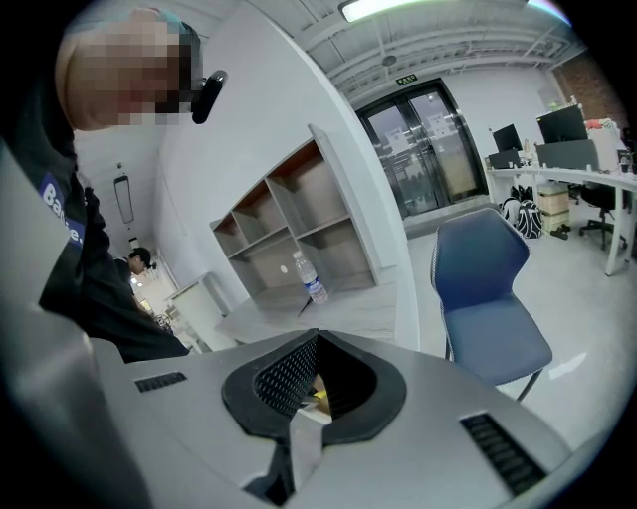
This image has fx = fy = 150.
Q: how far between the point at (x=432, y=208) and the point at (x=332, y=267)
(Unit: meters) Answer in JSON.
A: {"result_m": 2.99}
Q: How far away from the viewer does the point at (x=332, y=267) sit, in meters? Answer in JSON.
A: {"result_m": 0.73}
Q: Kindly provide the distance between the point at (x=324, y=255) and the point at (x=237, y=303). (Unit: meters) Answer in JSON.
A: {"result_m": 1.24}
Q: how far between the point at (x=283, y=273) and the point at (x=202, y=292)
(Unit: meters) Answer in JSON.
A: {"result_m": 0.85}
Q: Give me the range from the camera to the point at (x=324, y=255). (Unit: meters) Answer in JSON.
A: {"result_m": 0.72}
Q: From this vantage point, how far off is the point at (x=237, y=303), in meters? Answer in JSON.
A: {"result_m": 1.42}
